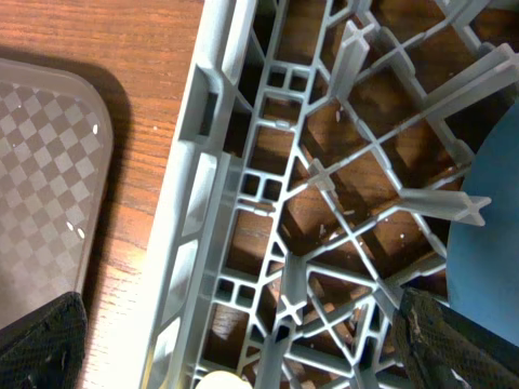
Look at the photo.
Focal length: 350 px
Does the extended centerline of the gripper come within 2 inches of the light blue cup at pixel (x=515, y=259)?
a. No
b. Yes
a
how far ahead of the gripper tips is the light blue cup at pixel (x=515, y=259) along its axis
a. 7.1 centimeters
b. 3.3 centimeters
b
